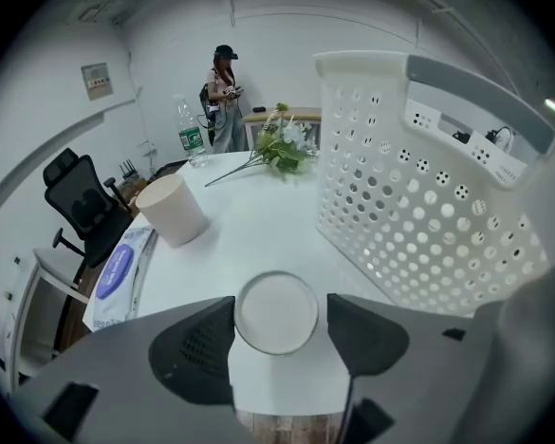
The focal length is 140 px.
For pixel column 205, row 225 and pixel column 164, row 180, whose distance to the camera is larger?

Pixel column 205, row 225.

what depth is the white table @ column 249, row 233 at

22.8 centimeters.

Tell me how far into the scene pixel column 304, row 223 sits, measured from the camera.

23.6 centimeters.

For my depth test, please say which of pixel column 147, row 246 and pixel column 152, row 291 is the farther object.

Pixel column 147, row 246.

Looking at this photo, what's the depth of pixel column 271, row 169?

37.7 centimeters.

